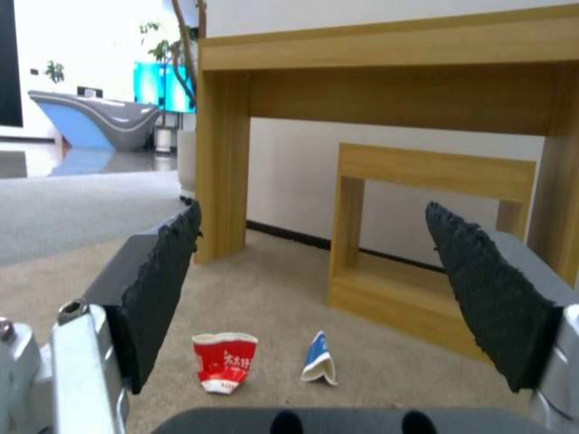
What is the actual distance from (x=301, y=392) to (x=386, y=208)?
3.551 feet

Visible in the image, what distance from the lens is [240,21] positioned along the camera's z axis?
77.10 inches

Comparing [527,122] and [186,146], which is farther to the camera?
[186,146]

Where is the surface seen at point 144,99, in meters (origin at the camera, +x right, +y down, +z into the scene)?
(-3.118, -1.832, 6.150)

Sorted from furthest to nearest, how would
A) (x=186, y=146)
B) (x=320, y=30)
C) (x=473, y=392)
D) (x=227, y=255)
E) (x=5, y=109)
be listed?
(x=5, y=109)
(x=186, y=146)
(x=227, y=255)
(x=320, y=30)
(x=473, y=392)

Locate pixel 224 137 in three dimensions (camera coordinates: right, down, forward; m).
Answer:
(-0.337, -0.293, 1.475)

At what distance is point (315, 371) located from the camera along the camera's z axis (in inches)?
30.02

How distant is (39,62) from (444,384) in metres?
6.872

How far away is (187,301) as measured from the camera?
42.43 inches

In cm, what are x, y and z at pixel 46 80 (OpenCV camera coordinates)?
(-438.4, -179.7, 515.2)

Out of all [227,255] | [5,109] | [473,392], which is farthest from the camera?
[5,109]

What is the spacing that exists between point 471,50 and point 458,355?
27.90 inches

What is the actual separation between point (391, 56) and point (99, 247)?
147.8cm

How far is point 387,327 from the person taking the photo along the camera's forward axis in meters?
1.041

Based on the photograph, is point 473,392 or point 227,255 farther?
point 227,255

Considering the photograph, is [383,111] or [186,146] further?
[186,146]

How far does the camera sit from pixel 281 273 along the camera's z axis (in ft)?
4.572

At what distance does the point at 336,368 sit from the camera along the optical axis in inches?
32.71

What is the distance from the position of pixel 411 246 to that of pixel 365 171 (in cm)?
69.1

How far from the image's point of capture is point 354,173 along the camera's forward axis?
3.475 ft

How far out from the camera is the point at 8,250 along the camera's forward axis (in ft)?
4.370

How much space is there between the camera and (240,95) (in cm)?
154.9

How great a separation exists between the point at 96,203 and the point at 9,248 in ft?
3.056
